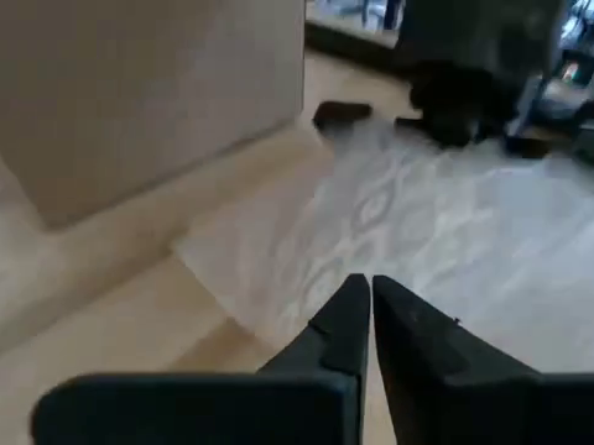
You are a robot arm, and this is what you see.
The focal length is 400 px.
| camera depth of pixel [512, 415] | 1.5 inches |
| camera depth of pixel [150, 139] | 12.6 inches |
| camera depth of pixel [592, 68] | 66.9 inches |
